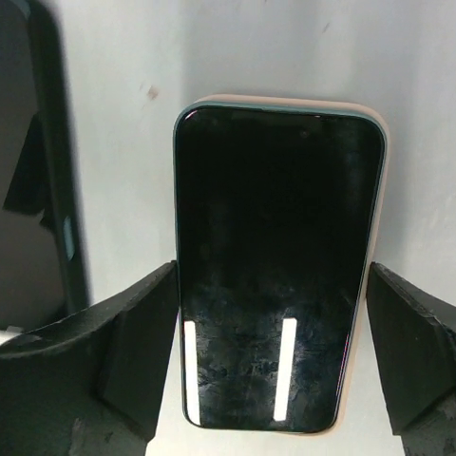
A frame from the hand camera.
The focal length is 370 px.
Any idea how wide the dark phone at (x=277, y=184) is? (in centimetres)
7.1 cm
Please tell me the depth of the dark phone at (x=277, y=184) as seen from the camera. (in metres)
0.132 m
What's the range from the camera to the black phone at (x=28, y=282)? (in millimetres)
173 mm
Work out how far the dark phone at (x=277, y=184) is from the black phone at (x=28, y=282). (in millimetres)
130 mm
